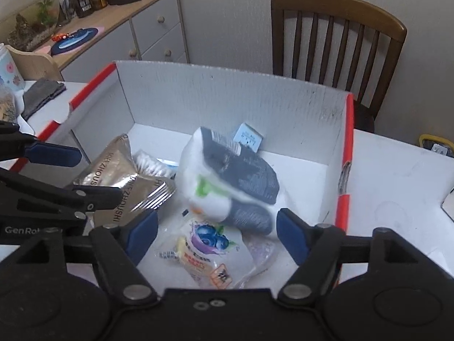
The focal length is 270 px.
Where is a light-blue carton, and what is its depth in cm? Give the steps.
Pixel: (248, 136)
Edge pixels: (237, 130), (261, 143)
Span in pixels = sqrt((261 - 237)^2 + (143 - 130)^2) = 27 px
Physical span ≈ 3.2 cm
Depth = focal length * physical span / span in pixels = 270 * 3.2 / 27 = 32.0 cm
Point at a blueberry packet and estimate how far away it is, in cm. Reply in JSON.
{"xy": [206, 244], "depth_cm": 20.7}
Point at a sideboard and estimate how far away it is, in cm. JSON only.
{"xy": [151, 22], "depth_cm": 79.5}
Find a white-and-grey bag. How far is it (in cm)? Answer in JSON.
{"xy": [234, 178], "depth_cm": 23.2}
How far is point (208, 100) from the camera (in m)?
0.304
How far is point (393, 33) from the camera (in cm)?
62.4
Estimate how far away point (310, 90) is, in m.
0.245
